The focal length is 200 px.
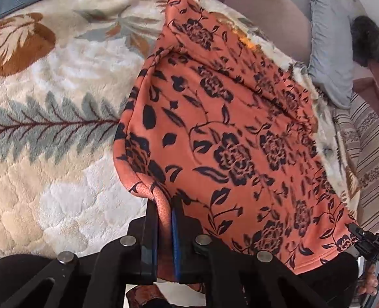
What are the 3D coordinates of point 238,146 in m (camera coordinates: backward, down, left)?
(-0.269, -0.009, -0.067)

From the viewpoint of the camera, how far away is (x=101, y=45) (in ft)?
0.694

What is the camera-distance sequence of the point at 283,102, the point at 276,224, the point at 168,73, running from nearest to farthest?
1. the point at 168,73
2. the point at 276,224
3. the point at 283,102

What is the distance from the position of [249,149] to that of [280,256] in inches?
7.03

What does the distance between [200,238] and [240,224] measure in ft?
0.538

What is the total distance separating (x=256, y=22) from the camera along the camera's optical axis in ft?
1.962

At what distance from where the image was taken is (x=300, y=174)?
35.6cm

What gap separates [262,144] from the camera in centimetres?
30.6

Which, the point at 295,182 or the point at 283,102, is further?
the point at 283,102

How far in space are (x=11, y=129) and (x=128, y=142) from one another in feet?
0.377

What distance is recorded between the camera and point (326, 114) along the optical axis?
71.2cm

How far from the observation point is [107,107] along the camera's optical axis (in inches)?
7.29

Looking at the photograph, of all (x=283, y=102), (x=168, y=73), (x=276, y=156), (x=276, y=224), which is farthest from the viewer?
(x=283, y=102)

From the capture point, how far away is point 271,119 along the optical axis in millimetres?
365

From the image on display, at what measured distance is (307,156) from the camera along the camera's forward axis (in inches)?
16.17

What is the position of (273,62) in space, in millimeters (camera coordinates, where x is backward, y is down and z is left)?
(-532, -276, -267)

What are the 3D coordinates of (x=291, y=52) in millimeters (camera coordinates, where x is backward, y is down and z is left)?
(-689, -418, -446)

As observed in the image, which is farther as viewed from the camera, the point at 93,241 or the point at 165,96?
the point at 165,96

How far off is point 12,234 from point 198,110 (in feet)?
0.813

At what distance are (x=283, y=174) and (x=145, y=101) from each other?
0.255m

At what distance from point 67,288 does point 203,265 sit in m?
0.053

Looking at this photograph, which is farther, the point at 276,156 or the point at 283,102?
the point at 283,102

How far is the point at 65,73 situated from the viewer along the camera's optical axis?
169 millimetres
